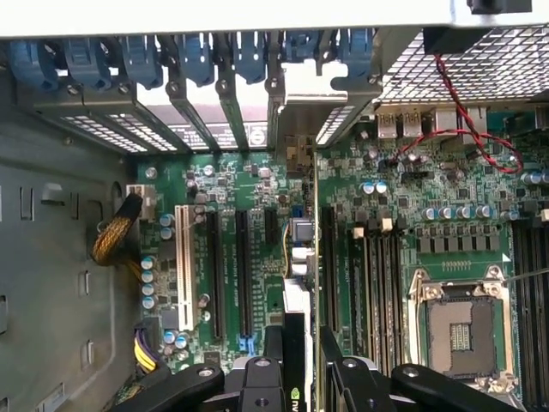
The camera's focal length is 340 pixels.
Prompt: What depth does the camera see pixel (151, 25) at (centimeters)? Use a full sentence.
Response: The camera is separated from pixel (151, 25) by 9.6 cm.

Prompt: Of pixel (342, 200) and the gpu seen at (296, 330), which is a longer way from the camera? Use a full sentence.
Response: Out of pixel (342, 200) and the gpu seen at (296, 330), the one further from the camera is pixel (342, 200).

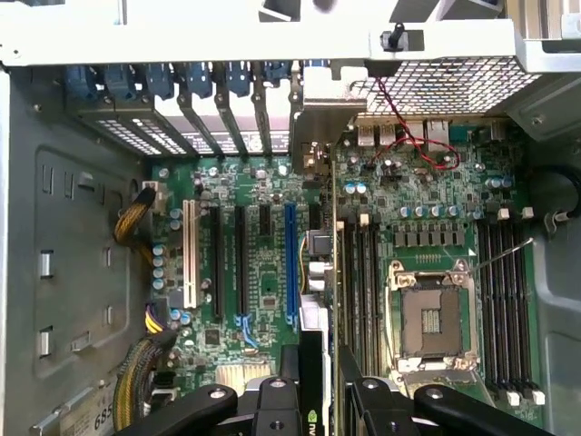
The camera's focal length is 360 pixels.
Prompt: What depth does the camera see the gpu seen at (311, 354) at (centimeters)? Use a full sentence.
Response: The camera is separated from the gpu seen at (311, 354) by 12.8 cm.

Prompt: Of the square metal processor socket seen at (427, 318) and pixel (56, 418), which is a longer way from the camera? Use a full sentence.
Response: Out of the square metal processor socket seen at (427, 318) and pixel (56, 418), the one further from the camera is the square metal processor socket seen at (427, 318).

